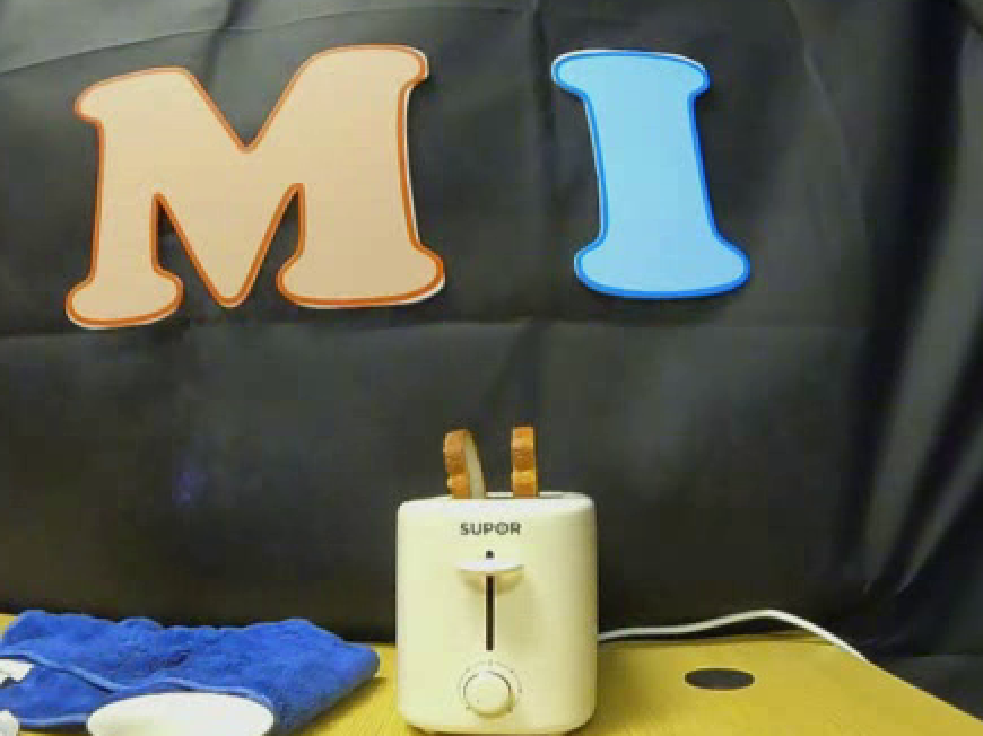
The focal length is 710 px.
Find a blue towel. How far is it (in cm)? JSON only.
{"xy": [100, 660], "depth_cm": 50.4}
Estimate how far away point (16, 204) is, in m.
0.670
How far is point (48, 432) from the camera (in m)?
0.697
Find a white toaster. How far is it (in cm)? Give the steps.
Position in the image: (491, 552)
Edge pixels: (396, 614), (595, 614)
Size in pixels = 595 - 396 = 199 px
Physical size ≈ 12.5 cm
Distance = focal length · physical size / size in pixels = 710 · 12.5 / 199 = 44.6 cm
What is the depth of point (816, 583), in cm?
60.1
